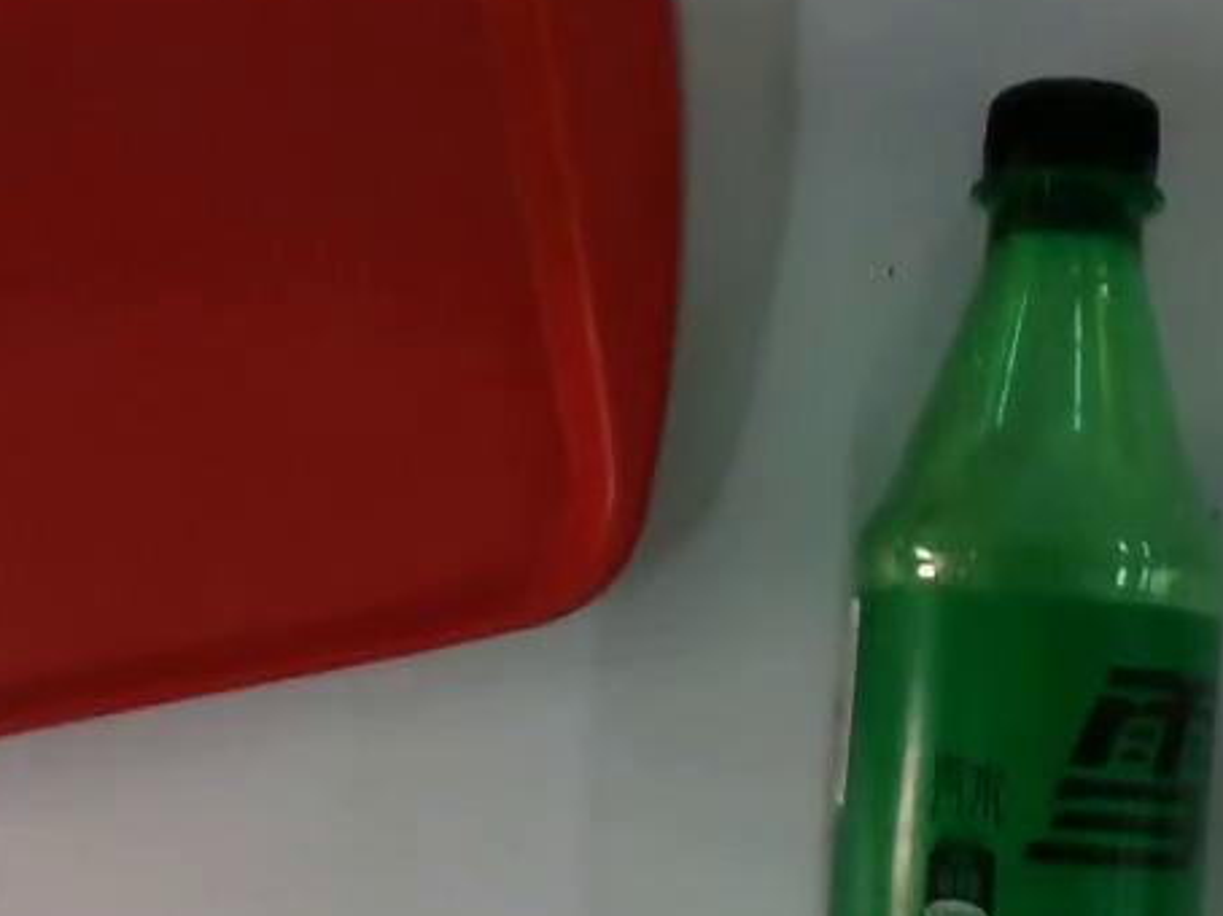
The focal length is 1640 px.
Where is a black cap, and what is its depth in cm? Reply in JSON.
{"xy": [1054, 122], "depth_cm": 27.7}
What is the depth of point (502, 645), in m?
0.31
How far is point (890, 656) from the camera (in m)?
0.26
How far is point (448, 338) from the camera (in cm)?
31.5
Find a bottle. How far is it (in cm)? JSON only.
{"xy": [1038, 559], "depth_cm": 25.4}
